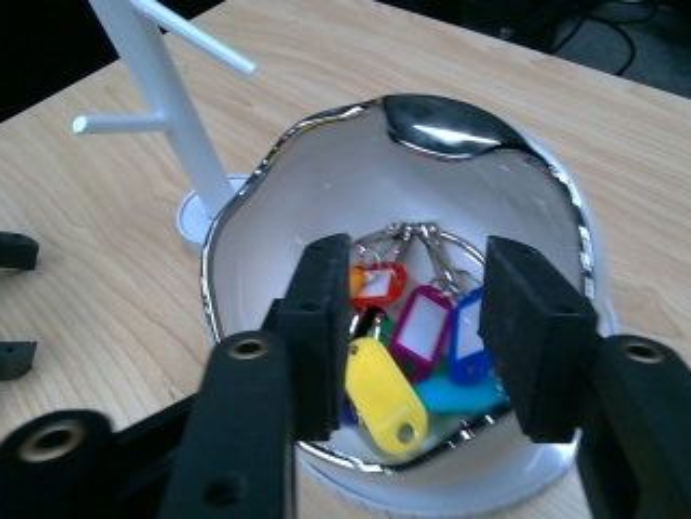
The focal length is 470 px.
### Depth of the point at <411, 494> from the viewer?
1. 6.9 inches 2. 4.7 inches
1

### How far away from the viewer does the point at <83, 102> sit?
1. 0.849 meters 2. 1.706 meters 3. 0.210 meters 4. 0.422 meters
4

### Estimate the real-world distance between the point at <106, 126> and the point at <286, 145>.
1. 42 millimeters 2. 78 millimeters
2

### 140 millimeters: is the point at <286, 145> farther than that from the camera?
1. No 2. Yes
2

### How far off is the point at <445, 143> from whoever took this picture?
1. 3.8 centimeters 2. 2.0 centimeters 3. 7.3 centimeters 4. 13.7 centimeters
4

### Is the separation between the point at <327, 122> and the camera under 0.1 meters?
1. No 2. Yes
1

